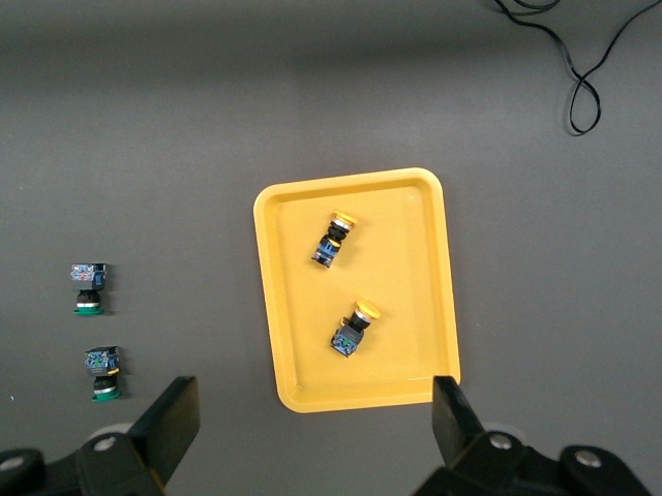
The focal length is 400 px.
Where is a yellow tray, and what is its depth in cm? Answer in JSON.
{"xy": [391, 264], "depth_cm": 59.0}
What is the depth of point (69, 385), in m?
0.641
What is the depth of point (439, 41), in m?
0.563
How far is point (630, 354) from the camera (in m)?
0.578
